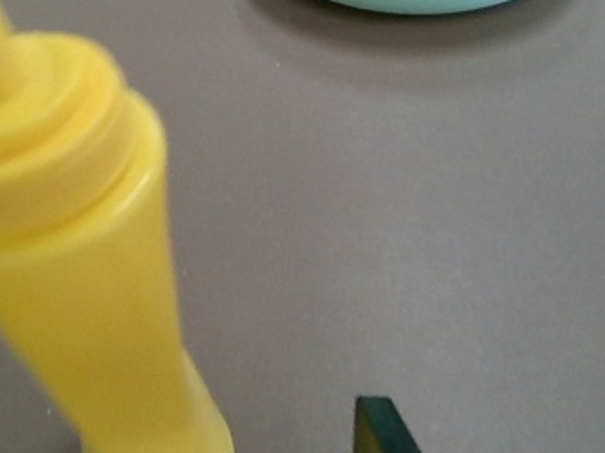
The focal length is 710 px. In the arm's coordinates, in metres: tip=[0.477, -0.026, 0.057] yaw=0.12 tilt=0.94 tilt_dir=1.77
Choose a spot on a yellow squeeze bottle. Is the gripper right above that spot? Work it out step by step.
Yellow squeeze bottle: at (33, 156)
Where the gripper would land: (152, 409)
Gap right in the picture: about -0.003 m
Gap up in the picture: about -0.003 m
Picture right, in the arm's axes = (cos(yaw), sin(yaw)) = (cos(0.12), sin(0.12)) = (0.993, 0.120)
Picture up, in the arm's axes = (-sin(yaw), cos(yaw)) = (-0.120, 0.993)
Move = gap right * picture right + gap up * picture up = -0.003 * (0.993, 0.120) + (-0.003) * (-0.120, 0.993) = (-0.003, -0.003) m
Target = tip + move = (0.477, -0.026) + (-0.003, -0.003) = (0.474, -0.029) m
Distance to move = sqrt((-0.003)^2 + (-0.003)^2) = 0.004 m
Lined up (within 0.02 m)? 0.004 < 0.02, so yes
